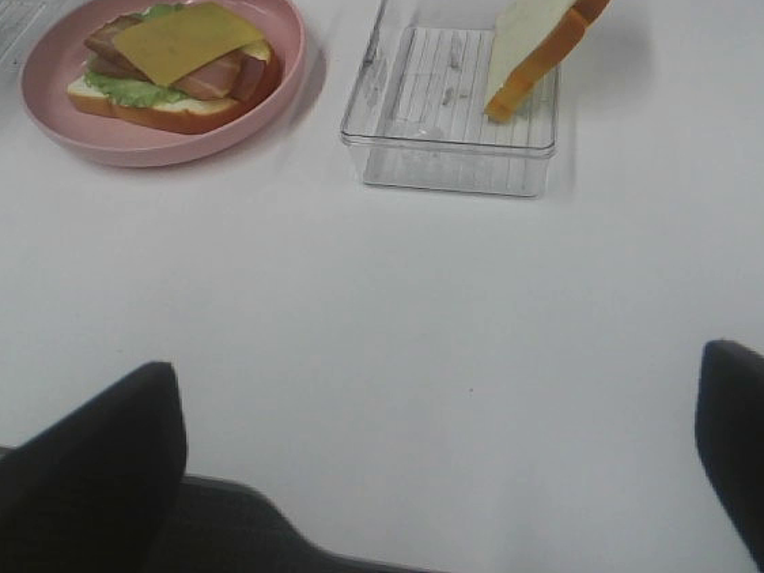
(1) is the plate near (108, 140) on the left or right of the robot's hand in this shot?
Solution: left
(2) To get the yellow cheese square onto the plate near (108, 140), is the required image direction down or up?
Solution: down
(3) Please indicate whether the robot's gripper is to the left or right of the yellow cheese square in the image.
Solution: right
